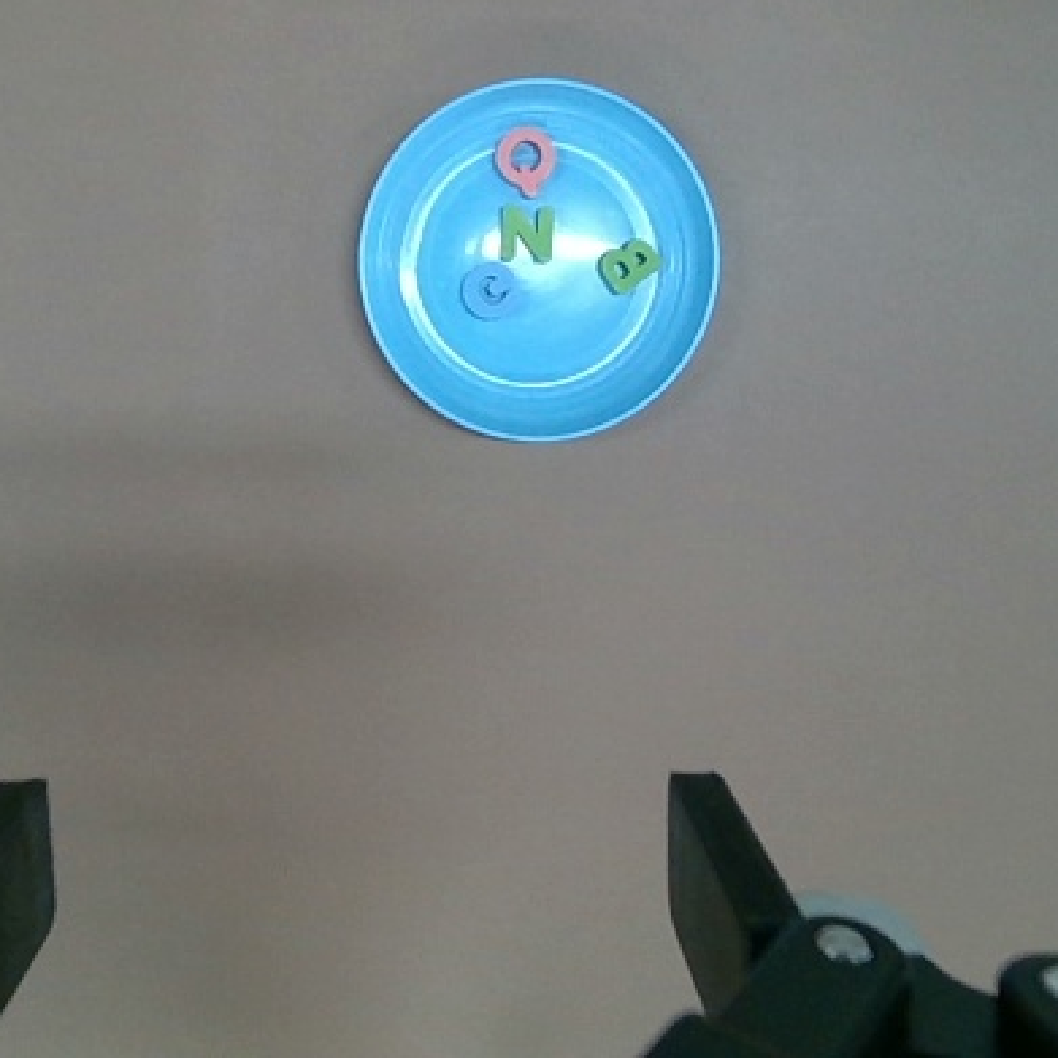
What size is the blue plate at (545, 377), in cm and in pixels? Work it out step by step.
Real size: about 19.9 cm
Edges: (539, 79), (539, 442)
Apparent size = 442 - 79 = 363 px
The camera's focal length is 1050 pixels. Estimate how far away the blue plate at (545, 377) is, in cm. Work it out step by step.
Depth = focal length * real size / apparent size = 1050 * 19.9 / 363 = 57.6 cm
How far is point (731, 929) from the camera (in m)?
0.116
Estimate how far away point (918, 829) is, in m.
0.627
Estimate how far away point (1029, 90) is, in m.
0.588
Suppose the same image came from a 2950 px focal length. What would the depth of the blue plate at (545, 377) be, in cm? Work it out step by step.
Depth = focal length * real size / apparent size = 2950 * 19.9 / 363 = 161.7 cm
